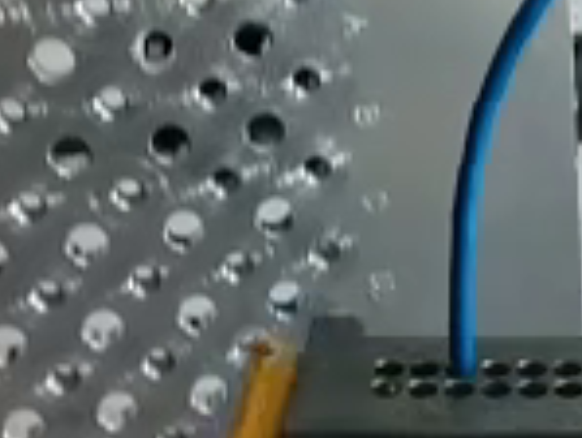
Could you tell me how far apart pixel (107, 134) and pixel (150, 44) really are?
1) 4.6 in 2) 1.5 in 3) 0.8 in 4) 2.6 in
3
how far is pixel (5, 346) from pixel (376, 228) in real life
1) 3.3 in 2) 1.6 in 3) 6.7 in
1
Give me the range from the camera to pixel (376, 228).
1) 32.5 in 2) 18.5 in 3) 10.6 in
3
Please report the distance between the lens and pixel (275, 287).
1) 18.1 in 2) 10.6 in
2
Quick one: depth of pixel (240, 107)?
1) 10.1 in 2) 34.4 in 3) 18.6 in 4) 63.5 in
1
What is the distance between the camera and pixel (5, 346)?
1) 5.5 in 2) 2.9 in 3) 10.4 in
3
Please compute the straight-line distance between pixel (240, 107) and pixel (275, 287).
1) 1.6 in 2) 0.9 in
1
